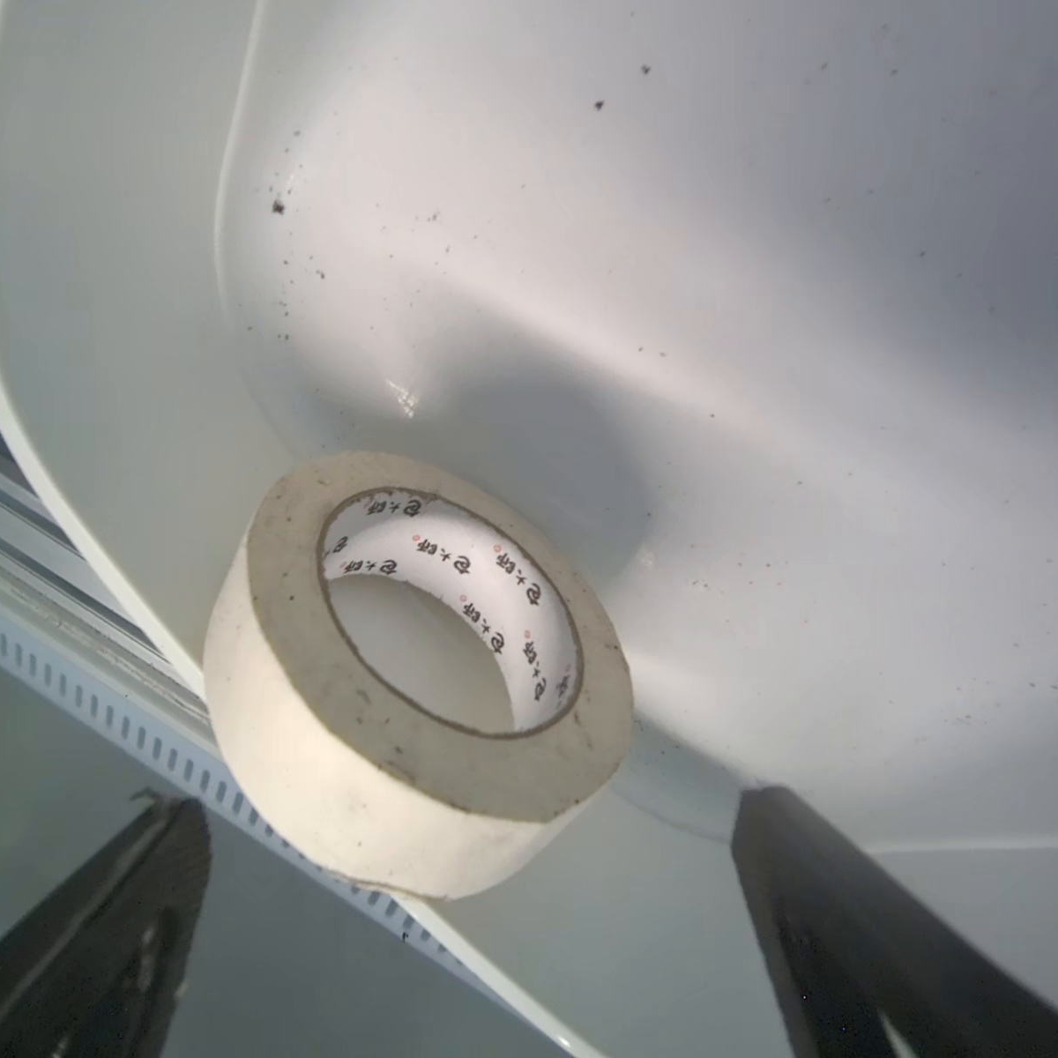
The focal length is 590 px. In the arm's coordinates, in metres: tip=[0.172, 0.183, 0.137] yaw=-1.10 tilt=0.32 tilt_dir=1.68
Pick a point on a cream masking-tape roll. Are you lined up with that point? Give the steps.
Cream masking-tape roll: at (422, 806)
Where the gripper would land: (558, 573)
Offset right in the picture ≈ -0.013 m
Offset up in the picture ≈ -0.009 m
Picture right, in the arm's axes = (cos(yaw), sin(yaw)) = (cos(-1.10), sin(-1.10)) = (0.454, -0.891)
Picture up, in the arm's axes = (-sin(yaw), cos(yaw)) = (0.891, 0.454)
Move = offset right · picture right + offset up · picture up = -0.013 · (0.454, -0.891) + (-0.009) · (0.891, 0.454) = (-0.014, 0.007) m
Target = tip + move = (0.172, 0.183) + (-0.014, 0.007) = (0.158, 0.190) m
Length of the move = √((-0.014)² + 0.007²) = 0.016 m
Lined up (within 0.02 m)? 0.016 < 0.02, so yes
